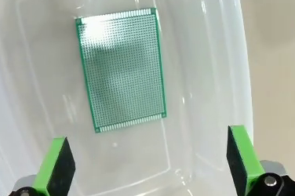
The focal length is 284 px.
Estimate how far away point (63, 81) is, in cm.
27.7
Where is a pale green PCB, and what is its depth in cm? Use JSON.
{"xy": [121, 69], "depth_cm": 29.1}
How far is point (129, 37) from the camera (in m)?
0.29
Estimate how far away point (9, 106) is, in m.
0.27
